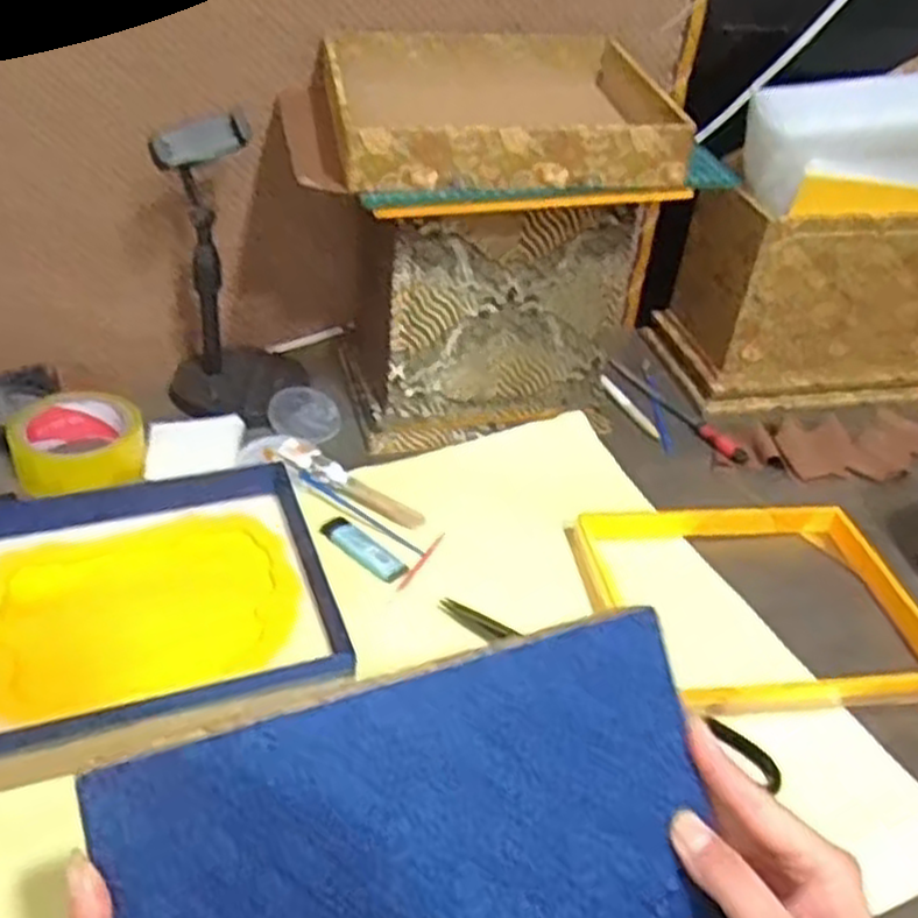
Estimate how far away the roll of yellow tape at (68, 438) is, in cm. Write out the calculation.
Edges: (6, 441), (147, 441)
Real size: about 11.5 cm
Apparent size = 147 - 6 = 141 px
Focal length: about 920 px
Depth = focal length * real size / apparent size = 920 * 11.5 / 141 = 75.0 cm
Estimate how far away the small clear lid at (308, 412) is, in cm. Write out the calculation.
Edges: (267, 415), (341, 415)
Real size: about 6.7 cm
Apparent size = 341 - 267 = 74 px
Depth = focal length * real size / apparent size = 920 * 6.7 / 74 = 83.3 cm
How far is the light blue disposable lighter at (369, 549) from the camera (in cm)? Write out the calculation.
Edges: (327, 521), (401, 577)
Real size: about 7.2 cm
Apparent size = sqrt((401 - 327)^2 + (577 - 521)^2) = 93 px
Depth = focal length * real size / apparent size = 920 * 7.2 / 93 = 71.2 cm
